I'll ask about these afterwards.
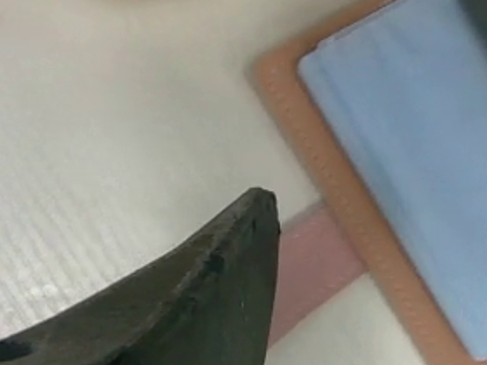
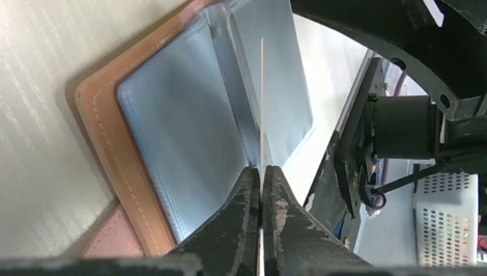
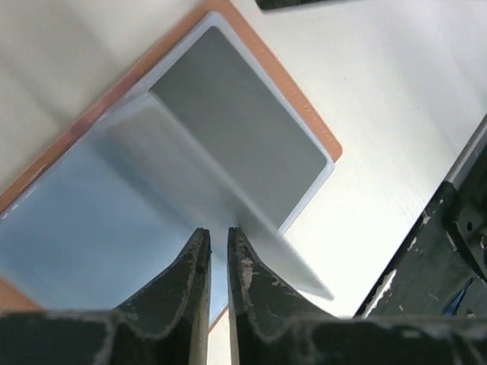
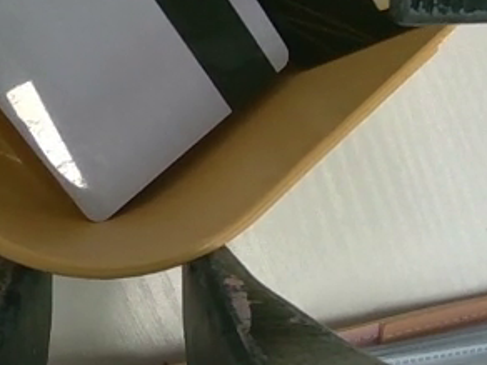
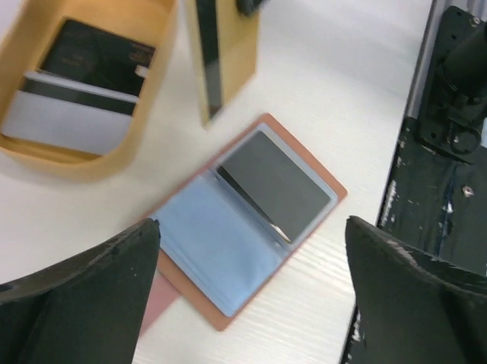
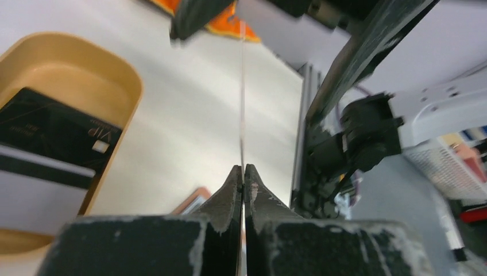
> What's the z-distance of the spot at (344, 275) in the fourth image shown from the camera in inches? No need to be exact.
roughly 7 inches
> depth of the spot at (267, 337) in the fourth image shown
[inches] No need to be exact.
roughly 4 inches
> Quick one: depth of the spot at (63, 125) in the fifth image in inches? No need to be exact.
roughly 10 inches
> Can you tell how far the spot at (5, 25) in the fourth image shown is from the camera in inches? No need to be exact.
roughly 5 inches
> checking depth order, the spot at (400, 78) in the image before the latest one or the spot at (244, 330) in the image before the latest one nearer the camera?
the spot at (244, 330) in the image before the latest one
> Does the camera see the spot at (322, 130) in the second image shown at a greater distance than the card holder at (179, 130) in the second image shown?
yep
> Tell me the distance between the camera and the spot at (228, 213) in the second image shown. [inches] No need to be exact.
roughly 4 inches
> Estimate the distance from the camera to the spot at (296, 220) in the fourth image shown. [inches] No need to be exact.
roughly 7 inches
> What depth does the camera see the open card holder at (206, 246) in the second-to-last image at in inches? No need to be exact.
roughly 10 inches
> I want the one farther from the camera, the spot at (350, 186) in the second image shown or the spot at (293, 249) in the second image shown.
the spot at (350, 186) in the second image shown
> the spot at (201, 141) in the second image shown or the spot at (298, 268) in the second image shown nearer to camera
the spot at (298, 268) in the second image shown
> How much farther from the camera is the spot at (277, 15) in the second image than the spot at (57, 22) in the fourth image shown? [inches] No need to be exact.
4 inches
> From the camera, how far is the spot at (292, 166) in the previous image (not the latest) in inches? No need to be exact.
roughly 11 inches
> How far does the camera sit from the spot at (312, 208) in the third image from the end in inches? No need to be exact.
roughly 7 inches
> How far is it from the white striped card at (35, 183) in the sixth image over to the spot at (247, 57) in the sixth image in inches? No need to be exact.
roughly 15 inches
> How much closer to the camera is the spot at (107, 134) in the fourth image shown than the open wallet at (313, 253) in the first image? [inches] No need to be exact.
3 inches
